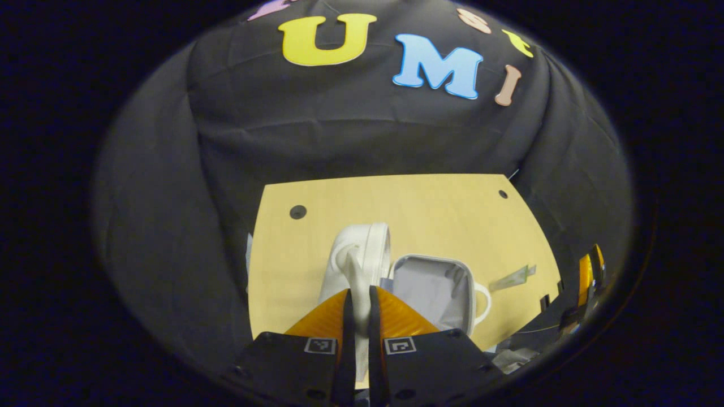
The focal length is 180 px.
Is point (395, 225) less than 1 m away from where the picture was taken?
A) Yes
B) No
A
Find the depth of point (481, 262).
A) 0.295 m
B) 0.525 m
B
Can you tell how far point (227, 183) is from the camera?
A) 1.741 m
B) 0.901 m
B
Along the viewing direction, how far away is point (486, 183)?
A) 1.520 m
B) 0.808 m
B
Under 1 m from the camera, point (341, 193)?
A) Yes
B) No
A
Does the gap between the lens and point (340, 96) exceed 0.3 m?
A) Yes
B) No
A
